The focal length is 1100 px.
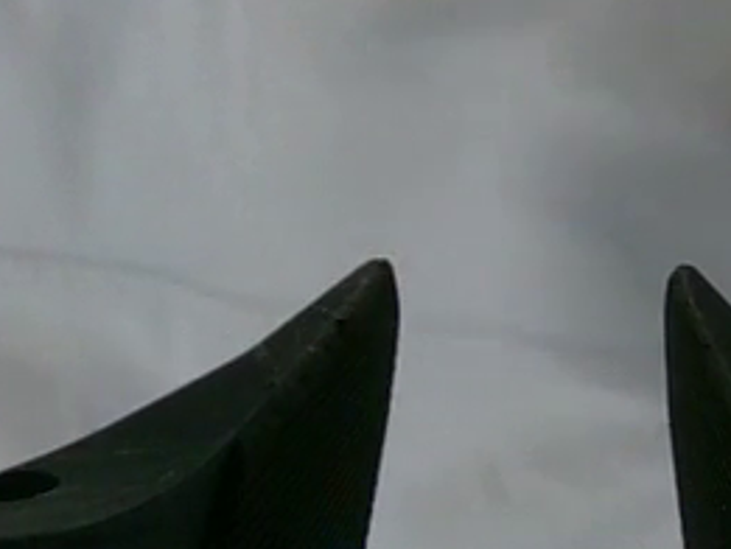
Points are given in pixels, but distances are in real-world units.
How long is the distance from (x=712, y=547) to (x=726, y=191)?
9.2 centimetres

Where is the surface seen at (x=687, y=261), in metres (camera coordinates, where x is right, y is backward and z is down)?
(0.055, -0.185, -0.002)

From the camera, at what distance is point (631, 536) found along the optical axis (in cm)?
22.0

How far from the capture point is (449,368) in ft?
0.704

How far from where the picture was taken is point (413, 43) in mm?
184

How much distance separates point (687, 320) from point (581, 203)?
70mm

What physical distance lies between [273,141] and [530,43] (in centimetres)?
5.3

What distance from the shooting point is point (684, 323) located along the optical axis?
0.391 feet

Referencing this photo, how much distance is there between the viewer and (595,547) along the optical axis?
22.5cm

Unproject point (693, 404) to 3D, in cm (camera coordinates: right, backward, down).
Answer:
(3.3, -11.0, 1.3)

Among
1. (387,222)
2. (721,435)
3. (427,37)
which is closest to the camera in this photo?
(721,435)

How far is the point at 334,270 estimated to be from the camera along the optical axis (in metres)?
0.213

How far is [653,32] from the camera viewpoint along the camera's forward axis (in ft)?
0.546

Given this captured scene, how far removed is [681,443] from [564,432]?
0.095 m

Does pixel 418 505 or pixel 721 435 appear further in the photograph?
pixel 418 505

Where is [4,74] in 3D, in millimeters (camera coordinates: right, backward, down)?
(-67, -219, -38)

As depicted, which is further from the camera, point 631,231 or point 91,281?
point 91,281

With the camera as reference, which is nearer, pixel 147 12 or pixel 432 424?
pixel 147 12

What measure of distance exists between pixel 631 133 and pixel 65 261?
0.122 metres

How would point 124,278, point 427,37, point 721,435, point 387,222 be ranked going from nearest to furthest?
point 721,435, point 427,37, point 387,222, point 124,278

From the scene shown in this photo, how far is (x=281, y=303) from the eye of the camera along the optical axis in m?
0.222

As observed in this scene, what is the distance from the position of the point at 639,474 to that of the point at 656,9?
93 millimetres

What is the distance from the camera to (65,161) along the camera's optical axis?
0.736 ft
